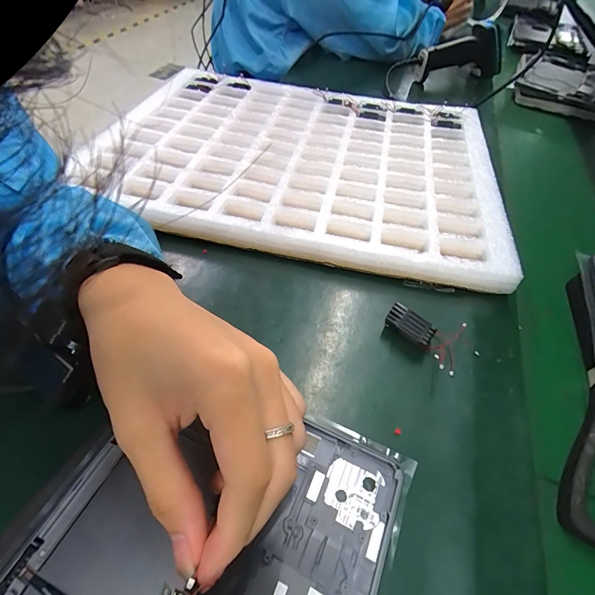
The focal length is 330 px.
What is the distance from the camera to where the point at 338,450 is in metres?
0.207

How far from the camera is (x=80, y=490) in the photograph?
0.186 m

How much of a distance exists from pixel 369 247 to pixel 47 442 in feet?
1.036

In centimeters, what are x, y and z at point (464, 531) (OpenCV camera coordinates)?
(10.1, 14.2, 20.2)

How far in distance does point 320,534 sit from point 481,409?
14.9 centimetres

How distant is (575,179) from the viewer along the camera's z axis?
0.454m

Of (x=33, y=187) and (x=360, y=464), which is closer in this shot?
(x=360, y=464)

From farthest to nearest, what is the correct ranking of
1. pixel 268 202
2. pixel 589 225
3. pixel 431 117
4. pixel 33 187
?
pixel 431 117, pixel 589 225, pixel 268 202, pixel 33 187

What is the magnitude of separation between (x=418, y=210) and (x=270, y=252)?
16.6 cm

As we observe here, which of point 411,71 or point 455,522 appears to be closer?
point 455,522

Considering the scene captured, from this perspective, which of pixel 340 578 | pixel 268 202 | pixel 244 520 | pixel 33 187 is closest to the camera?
pixel 244 520

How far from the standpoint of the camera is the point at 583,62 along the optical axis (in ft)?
2.292

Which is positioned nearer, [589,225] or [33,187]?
[33,187]

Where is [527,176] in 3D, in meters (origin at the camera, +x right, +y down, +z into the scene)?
(0.357, -0.188, 0.517)

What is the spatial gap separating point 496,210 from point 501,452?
24.7 centimetres

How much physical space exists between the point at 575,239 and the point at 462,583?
17.25 inches

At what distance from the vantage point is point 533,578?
188mm

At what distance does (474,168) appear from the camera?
414 mm

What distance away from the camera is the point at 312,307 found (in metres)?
0.308

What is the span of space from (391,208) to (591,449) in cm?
26.4

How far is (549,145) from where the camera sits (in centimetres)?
51.7

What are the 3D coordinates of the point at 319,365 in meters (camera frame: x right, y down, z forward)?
(0.018, 0.056, 0.272)

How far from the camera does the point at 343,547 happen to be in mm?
177
